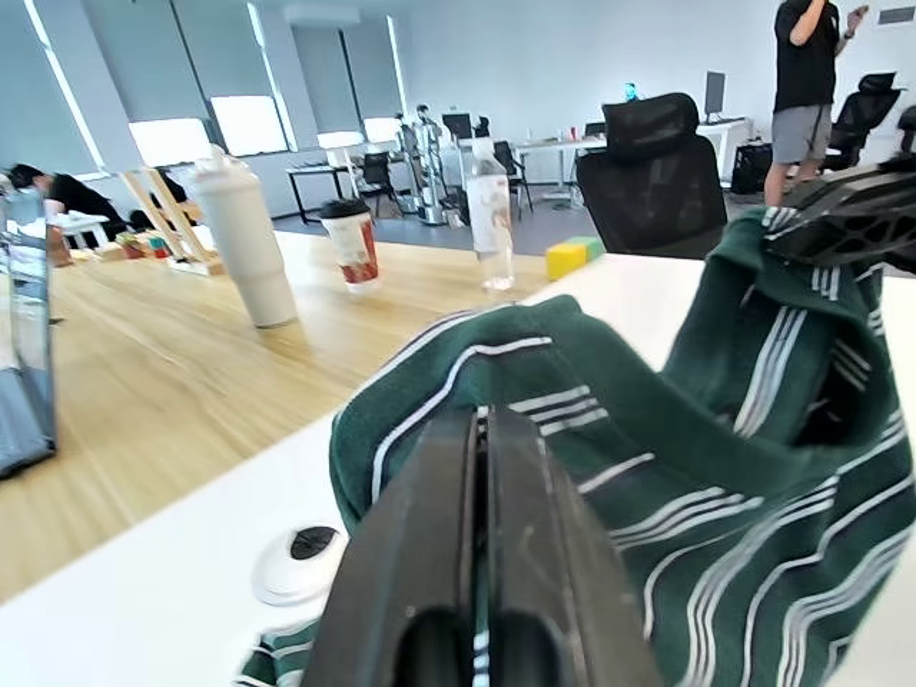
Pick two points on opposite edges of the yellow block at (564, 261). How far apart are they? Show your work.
Physical size ≈ 5.8 cm
Opposite edges: (547, 261), (586, 261)
Size in the image = 586 − 547 = 39 px
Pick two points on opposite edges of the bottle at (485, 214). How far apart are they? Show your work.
Physical size ≈ 5.8 cm
Opposite edges: (470, 216), (510, 213)
Size in the image = √((510 − 470)² + (216 − 213)²) = 40 px
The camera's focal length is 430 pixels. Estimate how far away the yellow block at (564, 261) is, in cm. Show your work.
Depth = focal length × physical size ÷ size in the image = 430 × 5.8 ÷ 39 = 63.9 cm
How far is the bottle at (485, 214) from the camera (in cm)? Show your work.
Depth = focal length × physical size ÷ size in the image = 430 × 5.8 ÷ 40 = 62.4 cm
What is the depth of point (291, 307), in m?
0.622
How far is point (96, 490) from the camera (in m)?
0.348
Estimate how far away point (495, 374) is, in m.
0.102
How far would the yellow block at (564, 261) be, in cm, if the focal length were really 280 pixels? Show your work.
Depth = focal length × physical size ÷ size in the image = 280 × 5.8 ÷ 39 = 41.6 cm
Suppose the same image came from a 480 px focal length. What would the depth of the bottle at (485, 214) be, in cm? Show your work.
Depth = focal length × physical size ÷ size in the image = 480 × 5.8 ÷ 40 = 69.6 cm
